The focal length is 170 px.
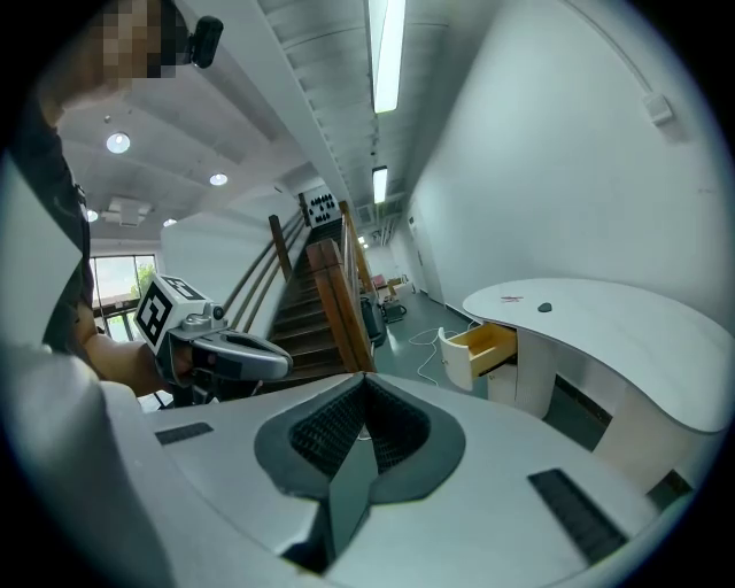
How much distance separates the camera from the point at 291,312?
7.662 feet

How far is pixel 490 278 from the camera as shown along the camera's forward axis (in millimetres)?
1420

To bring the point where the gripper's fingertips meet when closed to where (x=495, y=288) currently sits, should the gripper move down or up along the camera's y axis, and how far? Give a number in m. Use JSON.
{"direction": "up", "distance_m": 0.061}

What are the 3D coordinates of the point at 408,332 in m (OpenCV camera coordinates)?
(0.600, 0.630, 2.506)

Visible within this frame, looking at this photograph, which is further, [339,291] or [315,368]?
[315,368]

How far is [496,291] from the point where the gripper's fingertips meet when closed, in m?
1.058

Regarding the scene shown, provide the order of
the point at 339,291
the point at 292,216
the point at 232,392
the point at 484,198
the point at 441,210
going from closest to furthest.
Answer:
the point at 232,392, the point at 339,291, the point at 484,198, the point at 441,210, the point at 292,216

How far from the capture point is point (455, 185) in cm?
148.4

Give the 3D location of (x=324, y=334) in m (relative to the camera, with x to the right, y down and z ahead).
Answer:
(-0.493, 0.506, 1.904)

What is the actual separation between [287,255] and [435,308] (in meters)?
3.013

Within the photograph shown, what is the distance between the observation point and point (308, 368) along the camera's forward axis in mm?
1687

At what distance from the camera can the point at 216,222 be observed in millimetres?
1784

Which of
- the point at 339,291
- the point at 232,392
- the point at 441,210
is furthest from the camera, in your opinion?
the point at 441,210

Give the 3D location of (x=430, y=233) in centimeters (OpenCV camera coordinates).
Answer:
(101.9, -92.7, 268.4)

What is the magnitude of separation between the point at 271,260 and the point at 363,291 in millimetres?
1673

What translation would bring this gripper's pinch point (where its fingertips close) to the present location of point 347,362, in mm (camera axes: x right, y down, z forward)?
(-118, 388, 903)

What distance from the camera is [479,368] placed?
61.4cm

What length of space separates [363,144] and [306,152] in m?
0.812

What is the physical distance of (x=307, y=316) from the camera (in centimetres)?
206.5

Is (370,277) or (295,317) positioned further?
(370,277)

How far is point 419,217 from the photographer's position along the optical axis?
2.939 m

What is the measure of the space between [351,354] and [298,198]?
5431 mm

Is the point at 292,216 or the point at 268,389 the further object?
the point at 292,216

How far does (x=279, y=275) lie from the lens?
2.867 m

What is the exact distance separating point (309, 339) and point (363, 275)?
4.995 feet

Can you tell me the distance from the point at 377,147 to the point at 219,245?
2399 mm

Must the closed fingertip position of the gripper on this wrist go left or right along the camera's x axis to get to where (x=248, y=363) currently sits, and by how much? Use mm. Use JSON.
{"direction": "left", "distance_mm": 114}
